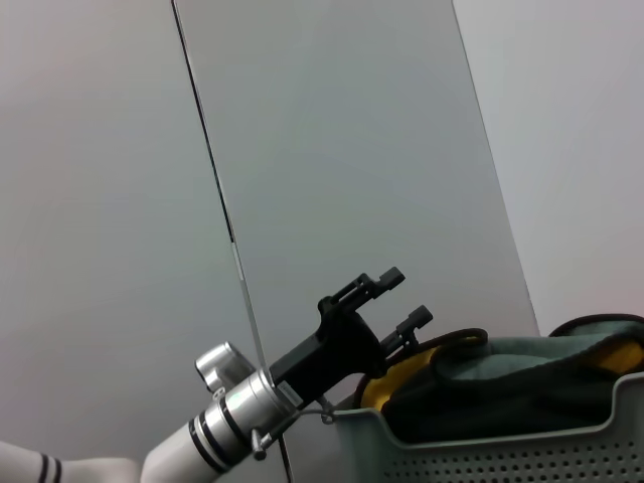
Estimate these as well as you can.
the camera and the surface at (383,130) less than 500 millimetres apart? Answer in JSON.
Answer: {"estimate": false}
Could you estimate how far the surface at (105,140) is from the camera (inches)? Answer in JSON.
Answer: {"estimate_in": 32.4}
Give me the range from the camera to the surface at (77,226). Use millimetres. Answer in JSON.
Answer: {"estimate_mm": 807}
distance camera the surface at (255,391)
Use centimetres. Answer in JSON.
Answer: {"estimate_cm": 54.5}
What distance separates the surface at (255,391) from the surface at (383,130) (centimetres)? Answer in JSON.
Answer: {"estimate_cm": 48.7}
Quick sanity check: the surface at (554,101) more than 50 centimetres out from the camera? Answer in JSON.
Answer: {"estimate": true}
